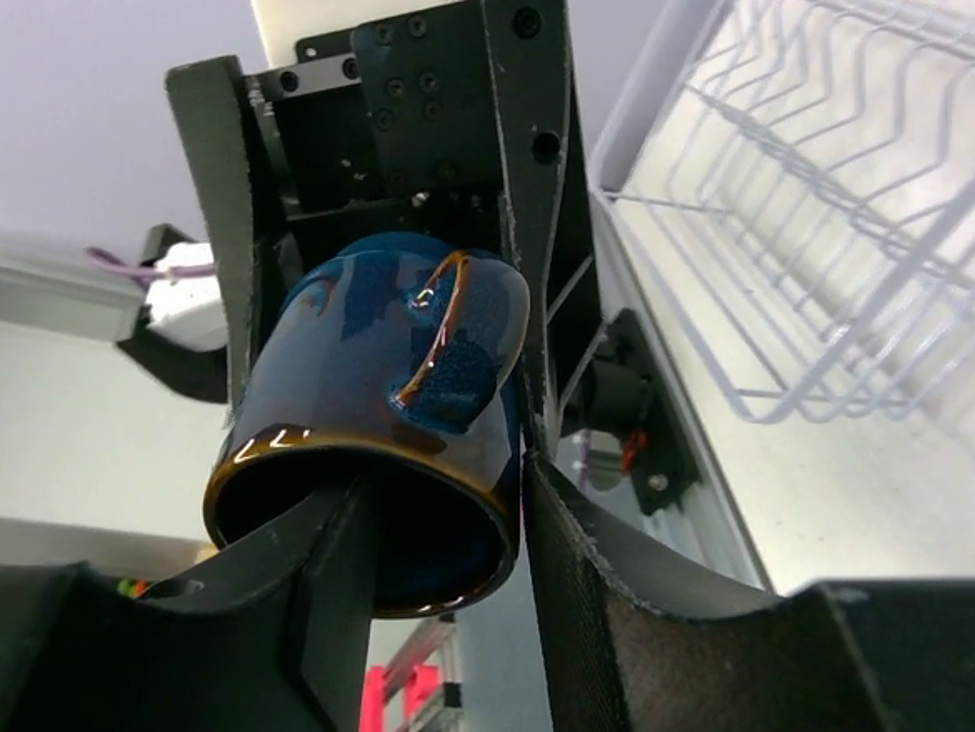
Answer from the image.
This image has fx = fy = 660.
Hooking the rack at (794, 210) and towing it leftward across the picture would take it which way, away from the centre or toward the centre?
toward the centre

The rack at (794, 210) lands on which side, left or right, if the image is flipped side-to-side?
left

